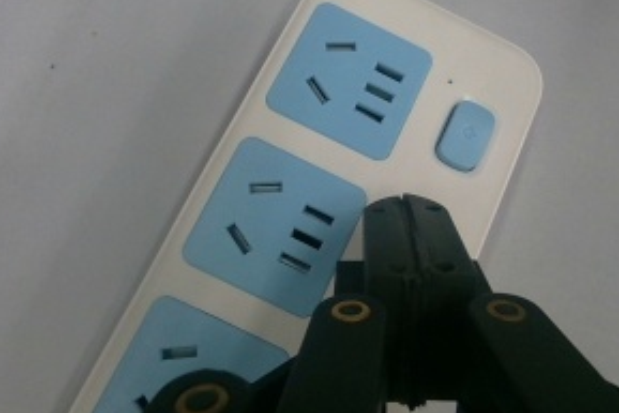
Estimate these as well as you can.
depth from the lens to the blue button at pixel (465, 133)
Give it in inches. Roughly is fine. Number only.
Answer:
5
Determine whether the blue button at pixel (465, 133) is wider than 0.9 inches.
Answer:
No
